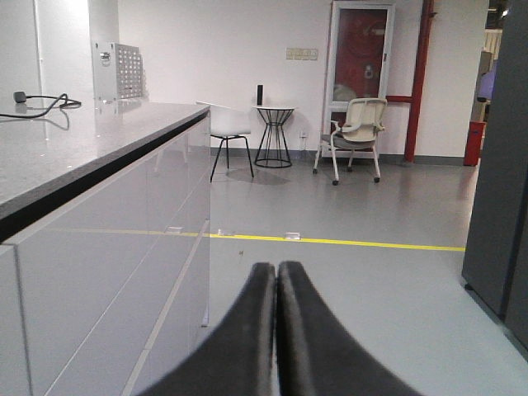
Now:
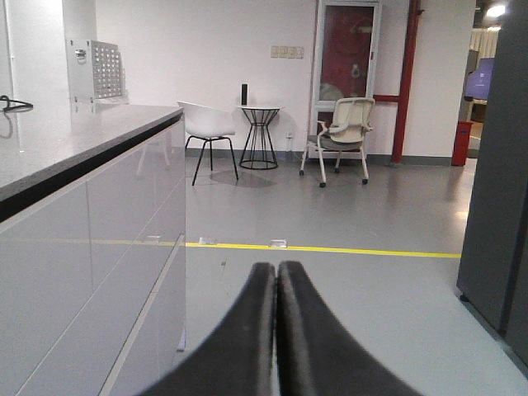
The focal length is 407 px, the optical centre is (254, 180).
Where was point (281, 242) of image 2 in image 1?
[295, 234]
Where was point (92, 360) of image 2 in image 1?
[146, 307]
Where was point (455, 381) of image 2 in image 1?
[456, 359]
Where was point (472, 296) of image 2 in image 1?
[475, 285]
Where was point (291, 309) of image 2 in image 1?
on the gripper
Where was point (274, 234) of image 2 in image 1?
[288, 227]
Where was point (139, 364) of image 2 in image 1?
[175, 323]
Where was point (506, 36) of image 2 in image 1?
[509, 41]
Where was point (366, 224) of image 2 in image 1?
[377, 220]
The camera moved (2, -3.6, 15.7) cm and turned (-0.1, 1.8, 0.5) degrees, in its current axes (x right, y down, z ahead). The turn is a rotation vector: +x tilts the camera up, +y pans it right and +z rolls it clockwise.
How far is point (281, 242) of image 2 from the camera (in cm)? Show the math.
Same point in image 1: (295, 234)
Lens distortion: small
With the camera's turn undone = (295, 234) rotated by (0.1, -1.8, -0.5) degrees = (283, 233)
Parallax in y = 233 - 242 = -9 px, too small to triangulate
Estimated depth ~ 271.7 cm
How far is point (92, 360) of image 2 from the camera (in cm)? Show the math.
Same point in image 1: (146, 307)
Lens distortion: small
With the camera's turn undone = (146, 307) rotated by (0.1, -1.8, -0.5) degrees = (133, 308)
Parallax in y = 308 - 360 = -52 px
Pixels from centre = 308 - 180 = 128 px
Depth = (focal length * move down - pixels from centre * move ahead) / parallax = (407 * (-3.6) - 128 * 15.7) / (-52) = (-1465.2 - 2009.6) / (-52) = -3474.8 / (-52) = 66.8 cm
